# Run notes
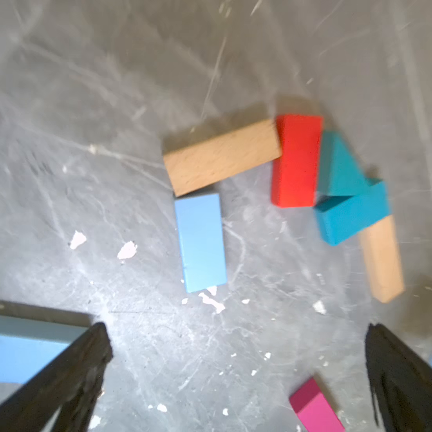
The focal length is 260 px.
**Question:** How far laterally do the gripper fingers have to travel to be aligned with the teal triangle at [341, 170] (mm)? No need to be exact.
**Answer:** right: 74 mm

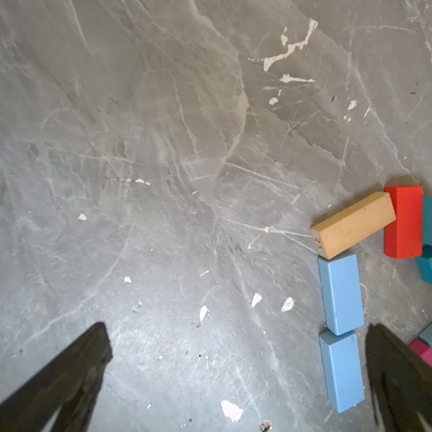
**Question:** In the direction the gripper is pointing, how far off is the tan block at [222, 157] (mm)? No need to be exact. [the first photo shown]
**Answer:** 95 mm

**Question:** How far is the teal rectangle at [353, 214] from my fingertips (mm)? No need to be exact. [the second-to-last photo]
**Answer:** 149 mm

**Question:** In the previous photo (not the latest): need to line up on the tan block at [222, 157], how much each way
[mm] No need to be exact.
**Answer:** left: 6 mm / up: 31 mm

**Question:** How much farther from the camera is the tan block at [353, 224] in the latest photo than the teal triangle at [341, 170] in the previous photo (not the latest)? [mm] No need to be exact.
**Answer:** 39 mm

